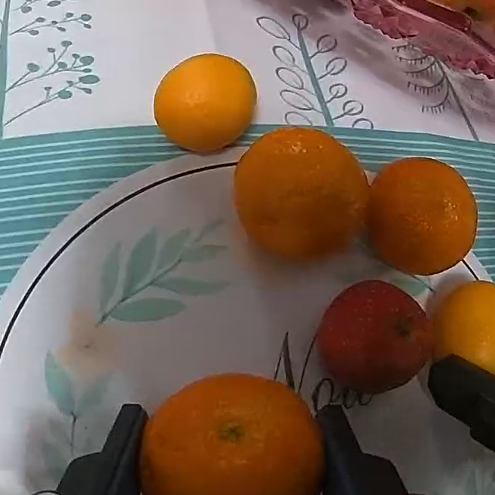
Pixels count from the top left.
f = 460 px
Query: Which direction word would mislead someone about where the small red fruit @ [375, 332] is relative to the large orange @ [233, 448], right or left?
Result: left
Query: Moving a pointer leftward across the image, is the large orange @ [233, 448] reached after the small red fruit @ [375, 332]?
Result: yes
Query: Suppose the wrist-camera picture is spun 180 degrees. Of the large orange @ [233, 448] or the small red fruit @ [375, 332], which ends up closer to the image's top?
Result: the large orange
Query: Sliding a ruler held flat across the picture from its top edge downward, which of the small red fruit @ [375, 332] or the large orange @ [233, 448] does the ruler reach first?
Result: the small red fruit
